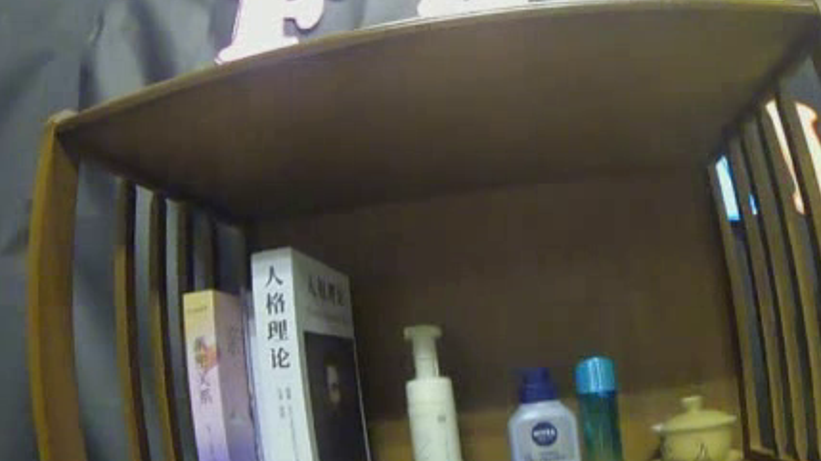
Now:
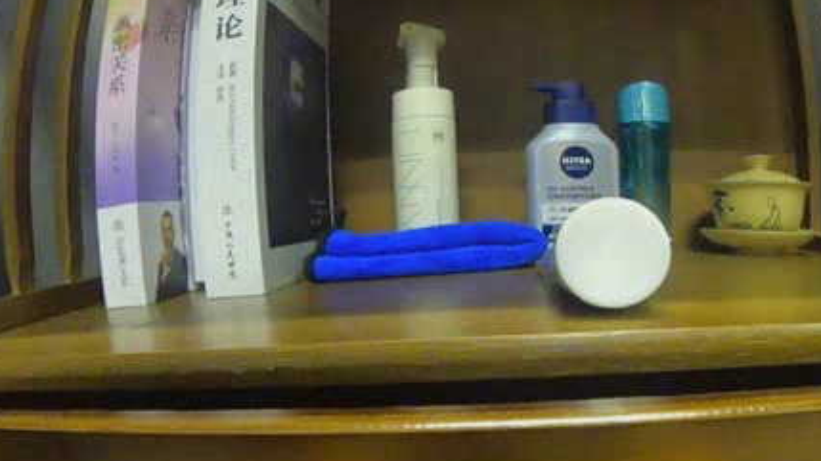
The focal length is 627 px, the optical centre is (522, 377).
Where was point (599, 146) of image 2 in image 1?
[561, 419]
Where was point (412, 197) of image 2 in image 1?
out of view
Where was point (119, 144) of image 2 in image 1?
[214, 442]
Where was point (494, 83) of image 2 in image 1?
[485, 346]
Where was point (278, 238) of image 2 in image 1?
out of view
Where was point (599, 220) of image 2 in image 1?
out of view
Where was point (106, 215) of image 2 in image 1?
out of view
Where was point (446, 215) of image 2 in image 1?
out of view
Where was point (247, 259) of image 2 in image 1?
out of view
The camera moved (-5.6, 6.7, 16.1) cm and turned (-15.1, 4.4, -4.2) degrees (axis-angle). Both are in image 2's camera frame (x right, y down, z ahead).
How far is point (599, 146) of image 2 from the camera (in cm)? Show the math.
In image 1: (561, 419)
Lens distortion: too large to triangulate
Estimated depth ≈ 38.5 cm
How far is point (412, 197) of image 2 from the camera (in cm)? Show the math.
In image 1: out of view, so can't triangulate
Estimated depth ≈ 39.5 cm
